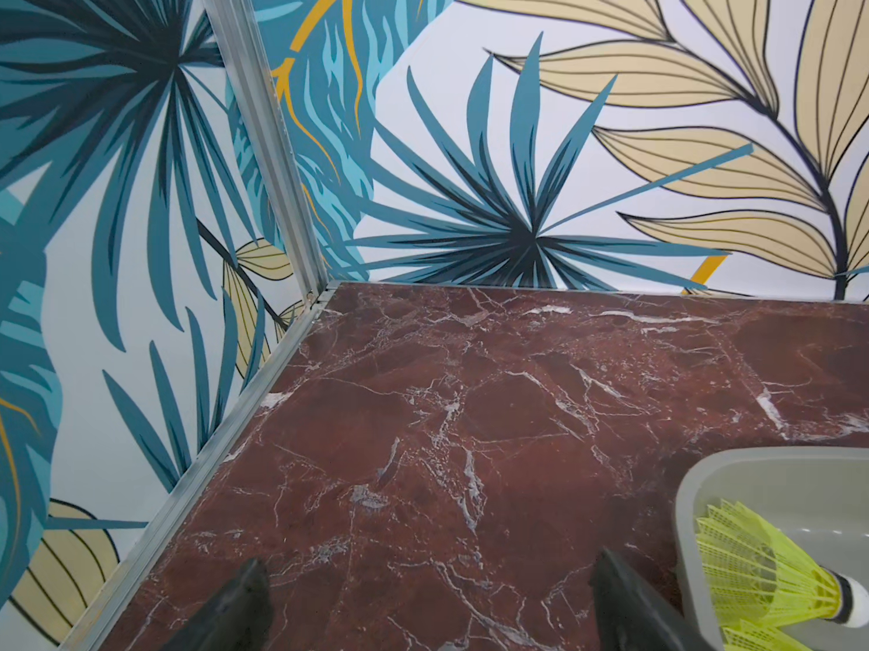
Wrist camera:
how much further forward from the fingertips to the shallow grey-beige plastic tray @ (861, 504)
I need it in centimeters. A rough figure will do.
11 cm.

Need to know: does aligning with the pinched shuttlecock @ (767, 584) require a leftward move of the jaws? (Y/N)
N.

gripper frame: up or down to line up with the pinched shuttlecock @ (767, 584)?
Down.

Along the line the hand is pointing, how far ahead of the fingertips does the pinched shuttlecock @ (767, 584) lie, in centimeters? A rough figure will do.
6 cm.

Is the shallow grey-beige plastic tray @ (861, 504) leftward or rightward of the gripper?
Right.

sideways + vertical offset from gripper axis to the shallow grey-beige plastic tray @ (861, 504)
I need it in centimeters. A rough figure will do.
27 cm right / 10 cm down.

